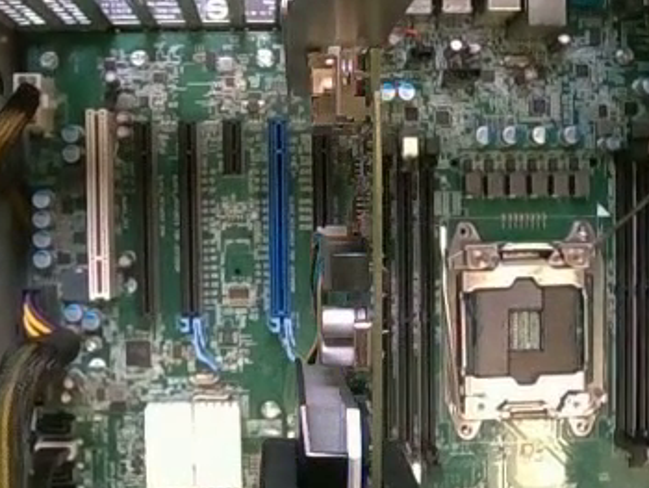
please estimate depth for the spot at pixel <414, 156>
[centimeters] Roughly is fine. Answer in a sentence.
It's roughly 33cm from the lens.
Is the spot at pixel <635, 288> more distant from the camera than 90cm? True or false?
false
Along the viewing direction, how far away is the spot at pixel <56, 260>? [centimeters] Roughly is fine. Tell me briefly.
Around 33cm.
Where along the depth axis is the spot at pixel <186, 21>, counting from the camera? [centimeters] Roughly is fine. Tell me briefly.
Close to 32cm.
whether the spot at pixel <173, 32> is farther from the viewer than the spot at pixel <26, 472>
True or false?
true
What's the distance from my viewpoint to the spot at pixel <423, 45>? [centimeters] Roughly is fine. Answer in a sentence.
I'd estimate 34cm.
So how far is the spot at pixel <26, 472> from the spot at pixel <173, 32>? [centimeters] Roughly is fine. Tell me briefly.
About 20cm apart.
